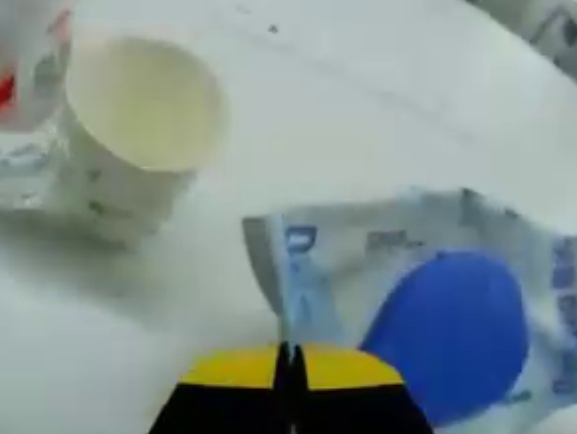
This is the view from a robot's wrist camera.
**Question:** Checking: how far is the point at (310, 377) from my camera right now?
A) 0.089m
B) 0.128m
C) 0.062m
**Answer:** A

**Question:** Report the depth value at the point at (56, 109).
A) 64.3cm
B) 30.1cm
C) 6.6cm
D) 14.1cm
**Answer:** D

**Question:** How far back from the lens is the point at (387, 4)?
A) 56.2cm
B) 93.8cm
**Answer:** A

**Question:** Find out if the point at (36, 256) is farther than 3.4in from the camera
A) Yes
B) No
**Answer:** A

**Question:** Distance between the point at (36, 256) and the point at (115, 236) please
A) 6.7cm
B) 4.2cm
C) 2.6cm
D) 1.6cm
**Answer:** B

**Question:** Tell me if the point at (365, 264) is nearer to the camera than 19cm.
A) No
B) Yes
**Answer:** B

